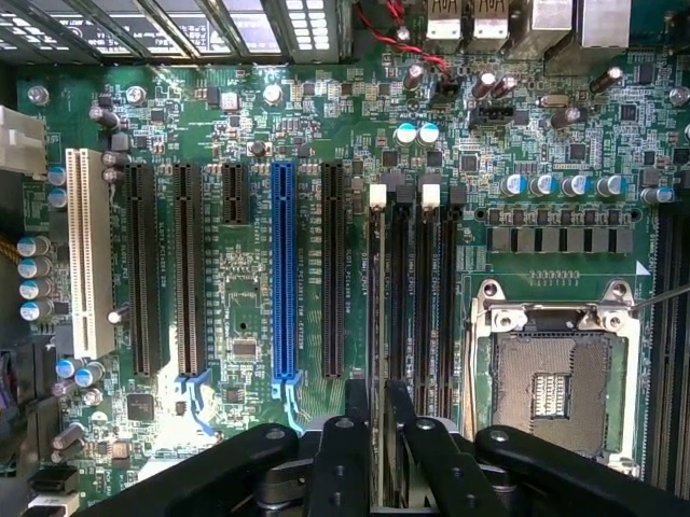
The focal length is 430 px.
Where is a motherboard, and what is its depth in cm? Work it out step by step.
Location: (272, 234)
Edge pixels: (50, 285), (655, 252)
Size in the image = sqrt((655 - 50)^2 + (285 - 252)^2) = 606 px
True size: about 26.3 cm
Depth = focal length * true size / size in the image = 430 * 26.3 / 606 = 18.7 cm
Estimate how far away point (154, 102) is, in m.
0.180
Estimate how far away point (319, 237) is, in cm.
18.3
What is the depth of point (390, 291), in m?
0.182
